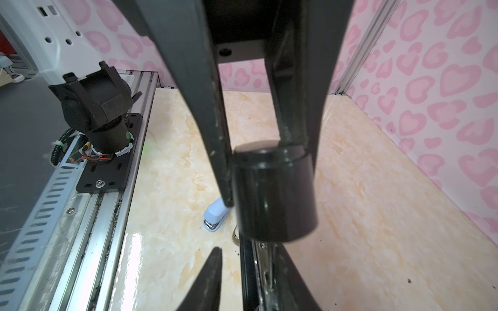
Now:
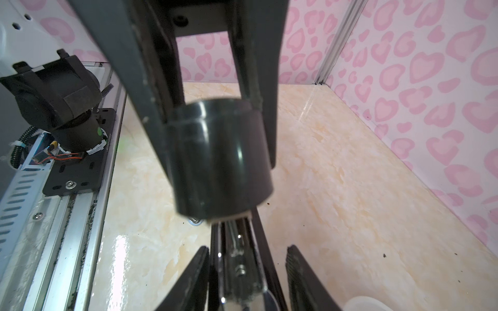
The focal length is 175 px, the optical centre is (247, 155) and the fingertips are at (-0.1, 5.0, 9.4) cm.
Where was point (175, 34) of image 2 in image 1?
[218, 62]
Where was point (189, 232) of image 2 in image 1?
[205, 237]
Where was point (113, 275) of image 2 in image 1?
[133, 273]
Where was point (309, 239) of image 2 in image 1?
[326, 255]
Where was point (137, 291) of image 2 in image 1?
[154, 292]
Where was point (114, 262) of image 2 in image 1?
[134, 261]
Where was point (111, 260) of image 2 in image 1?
[132, 258]
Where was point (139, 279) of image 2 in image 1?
[156, 280]
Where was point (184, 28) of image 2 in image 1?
[226, 57]
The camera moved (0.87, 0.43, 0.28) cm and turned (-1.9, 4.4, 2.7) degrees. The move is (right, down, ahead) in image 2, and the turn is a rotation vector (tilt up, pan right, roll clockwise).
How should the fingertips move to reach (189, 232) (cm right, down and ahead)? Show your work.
In image 1: (205, 237)
Lens distortion: small
Corrected for the turn = (205, 237) rotated by (1.9, -4.4, -2.7) degrees = (195, 234)
Disparity in x = 195 - 189 = 6 px, too small to triangulate
Depth by eye ≈ 27.8 cm
Right of the camera ≈ -9.3 cm
Down from the camera ≈ 11.4 cm
Offset = (right, down, depth) - fingertips = (-9.3, 11.4, 27.8) - (-0.1, 5.0, 9.4) = (-9.2, 6.4, 18.4) cm
If I closed now, would that point be between the fingertips? no
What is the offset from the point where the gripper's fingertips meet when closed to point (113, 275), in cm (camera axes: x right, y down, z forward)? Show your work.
In image 1: (133, 273)
Lens distortion: small
Corrected for the turn = (133, 273) rotated by (1.9, -4.4, -2.7) degrees = (122, 276)
Disparity in x = 122 - 113 = 9 px, too small to triangulate
Depth by eye ≈ 22.8 cm
Right of the camera ≈ -17.6 cm
Down from the camera ≈ 14.7 cm
Offset = (right, down, depth) - fingertips = (-17.6, 14.7, 22.8) - (-0.1, 5.0, 9.4) = (-17.5, 9.7, 13.4) cm
If I closed now, would that point be between the fingertips? no
